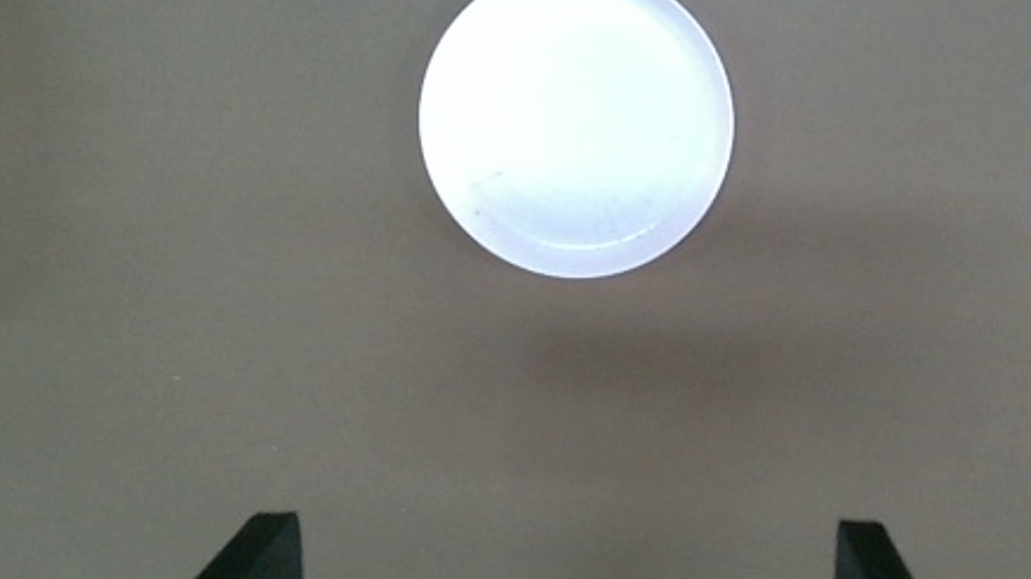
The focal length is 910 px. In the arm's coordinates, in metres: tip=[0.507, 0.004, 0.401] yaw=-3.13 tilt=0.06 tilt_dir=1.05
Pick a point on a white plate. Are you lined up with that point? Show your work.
White plate: at (575, 90)
Going straight down, the gripper lands at: (633, 198)
Error right in the picture ~ -0.033 m
Error up in the picture ~ 0.065 m
Picture right, in the arm's axes = (cos(yaw), sin(yaw)) = (cos(-3.13), sin(-3.13)) = (-1.000, -0.012)
Picture up, in the arm's axes = (-sin(yaw), cos(yaw)) = (0.012, -1.000)
Move = error right * picture right + error up * picture up = -0.033 * (-1.000, -0.012) + 0.065 * (0.012, -1.000) = (0.034, -0.065) m
Goal = tip + move = (0.507, 0.004) + (0.034, -0.065) = (0.541, -0.061) m
Distance to move = sqrt(0.034**2 + (-0.065)**2) = 0.073 m
Lined up (within 0.02 m)? 0.073 >= 0.02, so no
